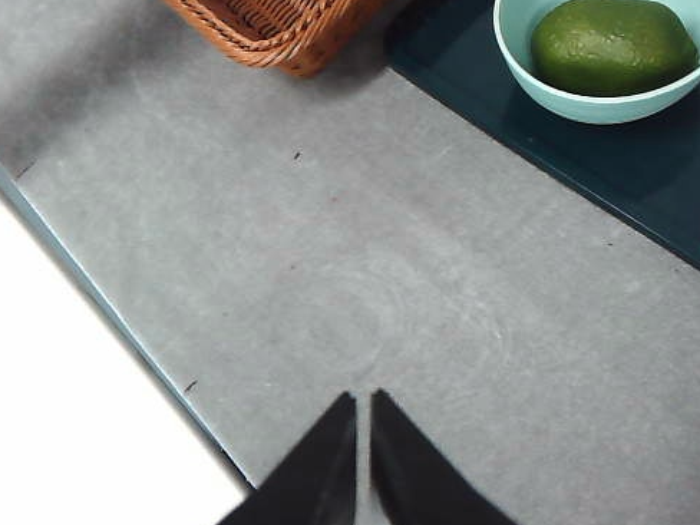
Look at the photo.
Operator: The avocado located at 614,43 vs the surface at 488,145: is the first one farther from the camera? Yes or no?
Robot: no
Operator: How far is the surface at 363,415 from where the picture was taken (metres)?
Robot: roughly 0.346m
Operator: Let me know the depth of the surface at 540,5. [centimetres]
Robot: roughly 36.7cm
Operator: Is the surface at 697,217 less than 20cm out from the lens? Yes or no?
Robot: no
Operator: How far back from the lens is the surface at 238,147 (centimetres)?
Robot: roughly 43.2cm
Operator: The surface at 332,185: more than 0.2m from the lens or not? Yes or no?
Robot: yes
